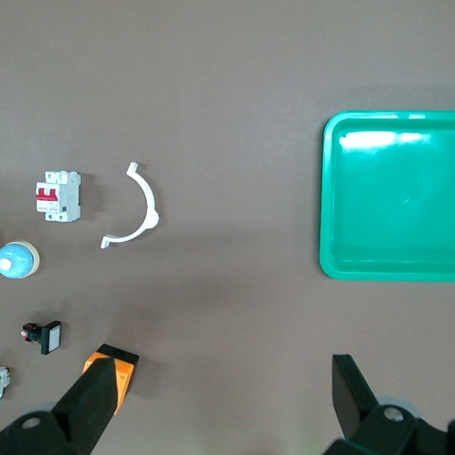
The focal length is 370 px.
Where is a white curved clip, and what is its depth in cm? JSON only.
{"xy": [150, 222], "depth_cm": 60.1}
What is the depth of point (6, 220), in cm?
63.4
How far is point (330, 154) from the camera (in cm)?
56.2
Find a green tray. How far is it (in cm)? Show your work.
Location: (432, 191)
Endpoints: (432, 281), (434, 111)
Apparent size = sqrt((434 - 432)**2 + (281 - 111)**2) = 170 px
True size ~ 26.3 cm
Depth = focal length * true size / apparent size = 370 * 26.3 / 170 = 57.2 cm
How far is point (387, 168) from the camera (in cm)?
58.7
